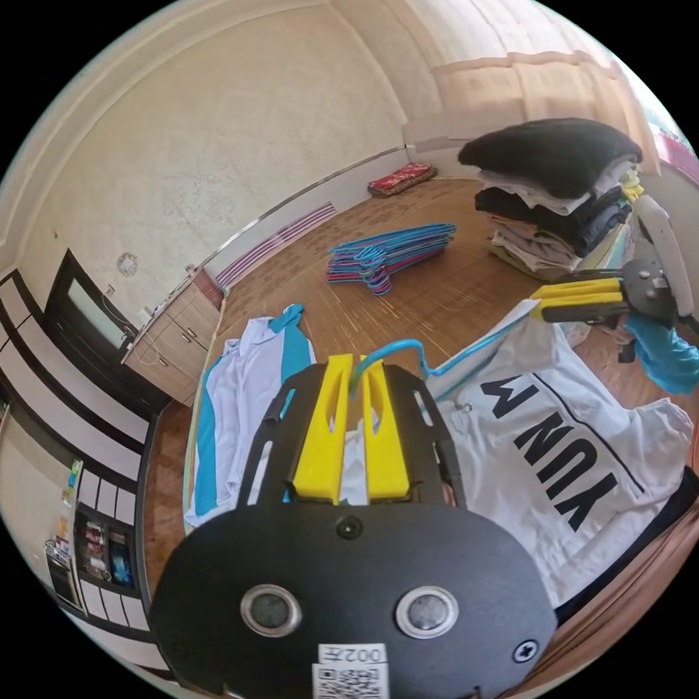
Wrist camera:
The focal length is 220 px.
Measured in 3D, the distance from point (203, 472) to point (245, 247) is 1.82 m.
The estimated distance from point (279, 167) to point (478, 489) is 2.22 m.
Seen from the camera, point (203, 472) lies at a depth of 0.49 m.
